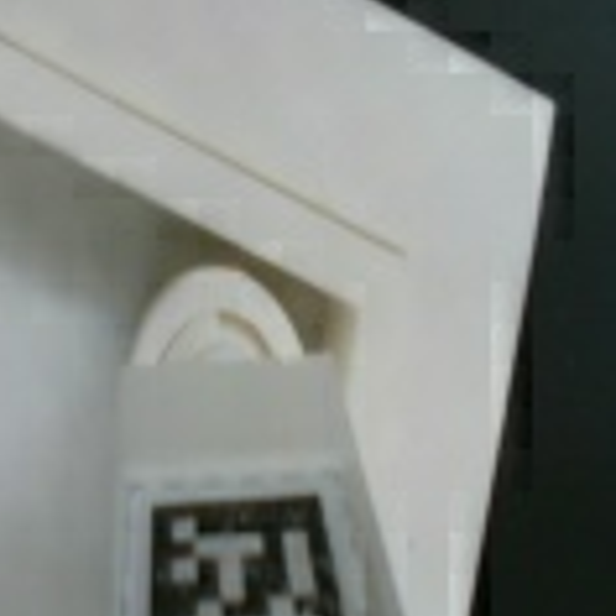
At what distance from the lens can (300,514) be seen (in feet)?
0.288

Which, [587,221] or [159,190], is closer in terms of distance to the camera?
[159,190]

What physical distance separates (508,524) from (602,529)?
0.019 metres

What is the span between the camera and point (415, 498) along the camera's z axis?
0.137 m

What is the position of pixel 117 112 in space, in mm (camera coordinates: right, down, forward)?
(-29, -17, 126)

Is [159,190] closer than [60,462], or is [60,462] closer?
[159,190]

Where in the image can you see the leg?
(253, 608)

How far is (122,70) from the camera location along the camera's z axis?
0.126m

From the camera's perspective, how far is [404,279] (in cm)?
13.5

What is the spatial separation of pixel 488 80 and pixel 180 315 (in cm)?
5.3

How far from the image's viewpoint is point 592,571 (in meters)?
0.174

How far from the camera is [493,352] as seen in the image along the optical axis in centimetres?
13.8

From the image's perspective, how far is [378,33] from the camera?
5.27 inches

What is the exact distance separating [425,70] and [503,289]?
0.024 meters

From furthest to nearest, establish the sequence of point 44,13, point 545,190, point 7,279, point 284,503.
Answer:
1. point 545,190
2. point 7,279
3. point 44,13
4. point 284,503

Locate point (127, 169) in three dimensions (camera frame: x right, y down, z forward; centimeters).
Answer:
(-2.8, -1.2, 12.7)

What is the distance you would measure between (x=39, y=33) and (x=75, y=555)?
0.057 meters

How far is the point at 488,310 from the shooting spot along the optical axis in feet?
0.453
